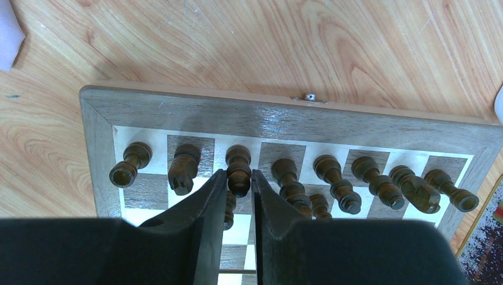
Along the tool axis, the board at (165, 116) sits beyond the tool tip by 3.2cm.
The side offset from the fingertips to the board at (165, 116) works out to 4.6cm to the left.
